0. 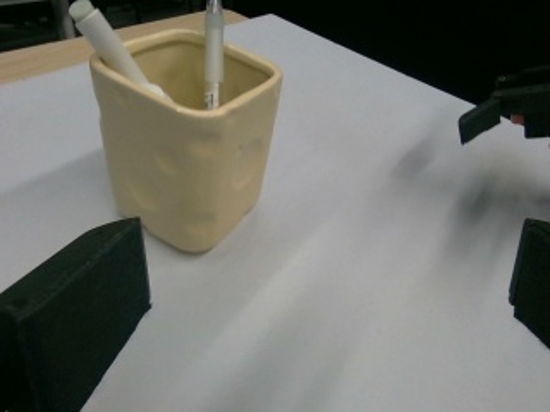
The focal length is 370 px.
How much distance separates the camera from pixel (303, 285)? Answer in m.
About 0.251 m.
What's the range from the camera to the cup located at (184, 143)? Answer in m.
Depth: 0.183 m.
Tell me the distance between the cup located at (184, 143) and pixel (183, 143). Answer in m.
roughly 0.001 m
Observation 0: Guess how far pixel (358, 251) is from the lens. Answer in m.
Around 0.282 m.
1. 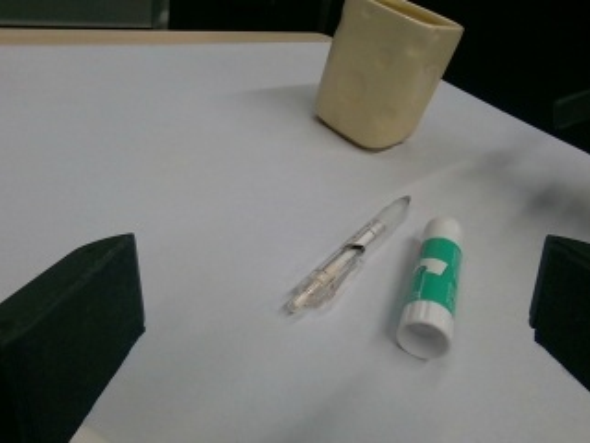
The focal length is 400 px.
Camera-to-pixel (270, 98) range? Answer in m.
Close to 0.389 m.
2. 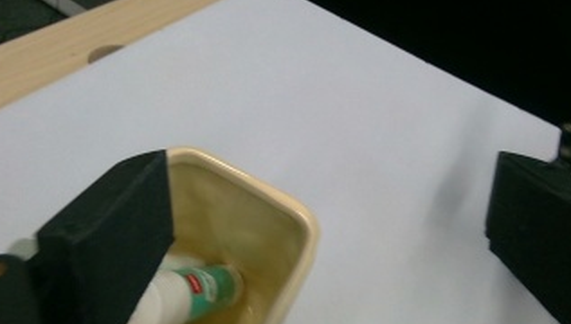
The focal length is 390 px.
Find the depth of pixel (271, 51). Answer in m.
Somewhere near 0.428 m.
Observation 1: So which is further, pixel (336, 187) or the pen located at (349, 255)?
Pixel (336, 187) lies farther out.
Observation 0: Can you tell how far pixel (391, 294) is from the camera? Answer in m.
Close to 0.258 m.
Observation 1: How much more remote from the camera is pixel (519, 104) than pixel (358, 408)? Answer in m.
Around 0.872 m deeper.
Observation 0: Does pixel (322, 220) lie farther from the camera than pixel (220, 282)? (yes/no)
yes
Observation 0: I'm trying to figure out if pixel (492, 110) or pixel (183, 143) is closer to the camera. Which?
Pixel (183, 143) is closest.
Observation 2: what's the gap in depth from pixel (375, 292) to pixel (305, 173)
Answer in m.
About 0.054 m.
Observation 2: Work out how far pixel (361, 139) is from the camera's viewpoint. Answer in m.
Close to 0.369 m.
